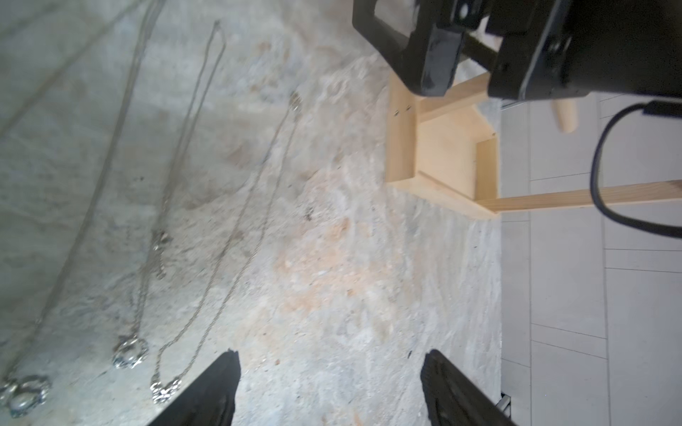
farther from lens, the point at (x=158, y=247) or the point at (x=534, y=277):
point at (x=534, y=277)
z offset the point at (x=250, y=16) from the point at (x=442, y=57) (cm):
3.8
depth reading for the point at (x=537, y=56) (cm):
10.8
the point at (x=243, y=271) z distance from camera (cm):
16.4
